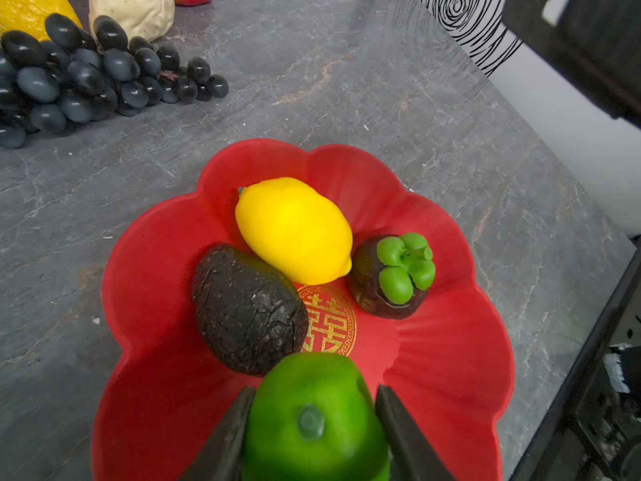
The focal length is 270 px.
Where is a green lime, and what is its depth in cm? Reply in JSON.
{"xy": [314, 420], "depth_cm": 7.2}
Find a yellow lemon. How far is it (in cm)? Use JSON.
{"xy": [294, 231], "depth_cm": 16.3}
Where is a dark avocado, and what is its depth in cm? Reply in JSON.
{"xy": [248, 311], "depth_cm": 14.1}
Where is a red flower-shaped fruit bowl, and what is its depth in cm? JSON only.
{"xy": [455, 366], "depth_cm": 19.8}
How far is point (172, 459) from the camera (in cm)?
12.5
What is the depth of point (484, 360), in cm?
19.2
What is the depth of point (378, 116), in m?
0.340
